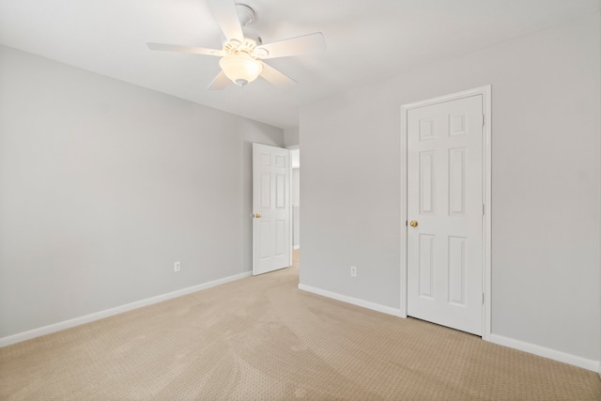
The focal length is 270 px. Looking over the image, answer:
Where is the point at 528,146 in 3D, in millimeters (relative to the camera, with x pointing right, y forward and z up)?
(1755, 2098, 413)

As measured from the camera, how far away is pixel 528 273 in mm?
2100

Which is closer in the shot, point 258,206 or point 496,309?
point 496,309

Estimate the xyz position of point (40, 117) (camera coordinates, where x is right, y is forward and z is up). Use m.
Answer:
(-2.28, 2.39, 0.73)

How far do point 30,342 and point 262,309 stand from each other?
1.96m

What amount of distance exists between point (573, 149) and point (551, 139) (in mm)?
145

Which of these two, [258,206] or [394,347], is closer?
[394,347]

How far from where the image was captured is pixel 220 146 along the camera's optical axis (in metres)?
3.84

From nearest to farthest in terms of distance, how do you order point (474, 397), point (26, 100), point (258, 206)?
point (474, 397)
point (26, 100)
point (258, 206)

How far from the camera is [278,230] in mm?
4516

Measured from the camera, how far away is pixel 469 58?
2.36 metres

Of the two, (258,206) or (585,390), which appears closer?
(585,390)

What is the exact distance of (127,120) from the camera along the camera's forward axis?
9.63 ft

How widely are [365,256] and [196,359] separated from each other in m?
1.87

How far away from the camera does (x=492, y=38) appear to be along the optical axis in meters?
2.16

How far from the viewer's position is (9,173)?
2242mm

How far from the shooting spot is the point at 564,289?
1.97 metres

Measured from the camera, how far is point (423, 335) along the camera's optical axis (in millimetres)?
2367

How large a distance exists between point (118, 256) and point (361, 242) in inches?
103

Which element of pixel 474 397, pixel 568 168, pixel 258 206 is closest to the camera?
pixel 474 397

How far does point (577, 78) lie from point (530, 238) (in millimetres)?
1180

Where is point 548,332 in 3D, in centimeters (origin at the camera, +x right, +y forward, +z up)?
(185, 202, -98)

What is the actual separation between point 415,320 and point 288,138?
3.37 m
